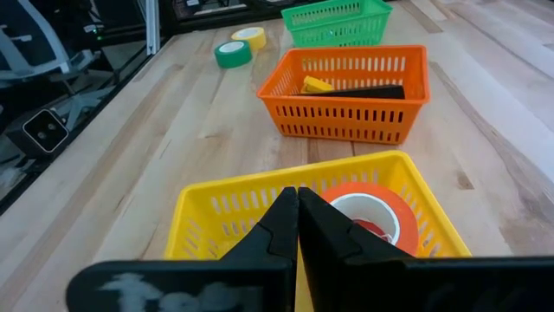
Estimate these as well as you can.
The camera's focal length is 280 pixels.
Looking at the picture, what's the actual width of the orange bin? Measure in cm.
14.9

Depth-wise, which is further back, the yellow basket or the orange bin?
orange bin

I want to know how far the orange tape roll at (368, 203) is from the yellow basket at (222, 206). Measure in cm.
9.7

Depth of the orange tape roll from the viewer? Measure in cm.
16.5

